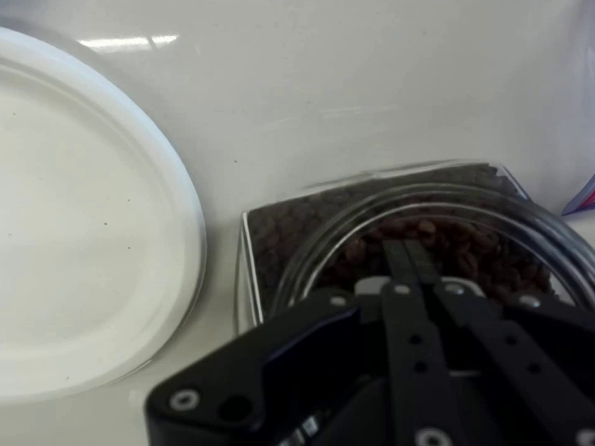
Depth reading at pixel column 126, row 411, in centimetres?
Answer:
Pixel column 126, row 411 sits 33.7 cm from the camera.
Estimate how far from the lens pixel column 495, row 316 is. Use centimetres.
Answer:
The image puts pixel column 495, row 316 at a depth of 10.9 cm.
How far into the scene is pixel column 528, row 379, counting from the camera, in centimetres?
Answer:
The distance from the camera to pixel column 528, row 379 comes out to 8.3 cm.
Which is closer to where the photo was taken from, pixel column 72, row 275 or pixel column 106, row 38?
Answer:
Depth-wise, of pixel column 72, row 275 and pixel column 106, row 38, the nearer is pixel column 106, row 38.
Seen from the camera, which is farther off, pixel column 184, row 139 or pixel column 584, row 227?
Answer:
Comparing how far pixel column 184, row 139 and pixel column 584, row 227 are from the camera, the farther is pixel column 584, row 227.
